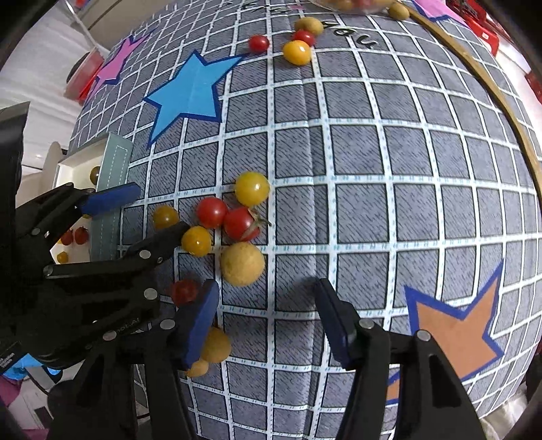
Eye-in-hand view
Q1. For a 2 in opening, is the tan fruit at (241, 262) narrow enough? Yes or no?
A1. yes

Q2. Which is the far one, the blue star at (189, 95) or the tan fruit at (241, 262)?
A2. blue star

